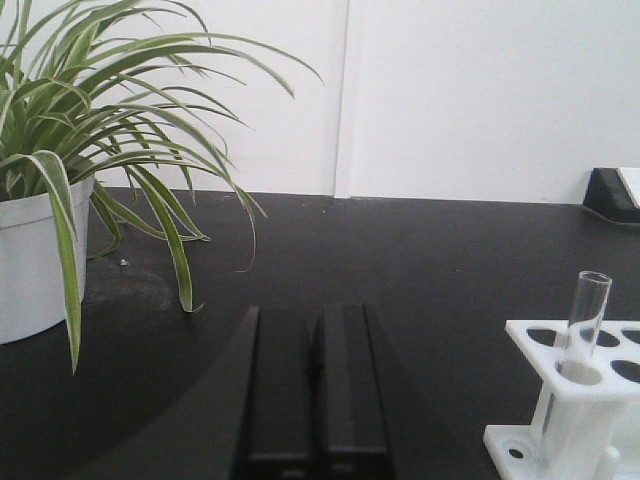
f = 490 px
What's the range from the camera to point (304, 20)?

In camera coordinates, point (304, 20) has a depth of 74.2 centimeters.

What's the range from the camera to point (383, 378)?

In camera coordinates, point (383, 378) has a depth of 8.8 centimeters.

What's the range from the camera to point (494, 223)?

In camera coordinates, point (494, 223) has a depth of 76.2 centimeters.

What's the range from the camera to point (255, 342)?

In camera coordinates, point (255, 342) has a depth of 10.1 centimeters.

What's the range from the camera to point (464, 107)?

In camera coordinates, point (464, 107) has a depth of 80.8 centimeters.

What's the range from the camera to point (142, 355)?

In camera coordinates, point (142, 355) has a depth of 40.7 centimeters.

